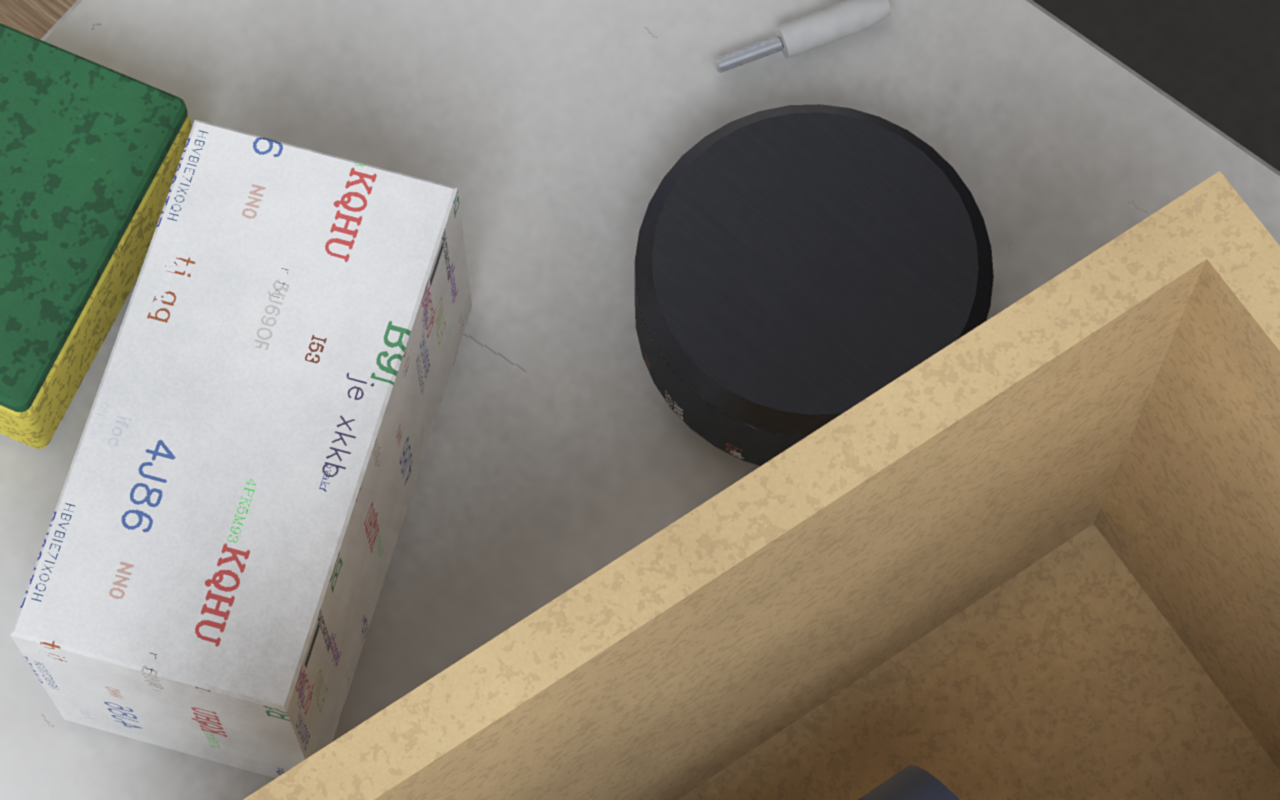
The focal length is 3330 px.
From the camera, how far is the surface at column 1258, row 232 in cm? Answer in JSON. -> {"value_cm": 64.2}
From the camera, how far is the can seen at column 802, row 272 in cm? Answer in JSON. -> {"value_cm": 78.5}
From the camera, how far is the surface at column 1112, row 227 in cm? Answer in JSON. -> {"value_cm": 82.7}
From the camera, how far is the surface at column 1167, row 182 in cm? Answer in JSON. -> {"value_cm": 83.1}
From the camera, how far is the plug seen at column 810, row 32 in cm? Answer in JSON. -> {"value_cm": 83.6}
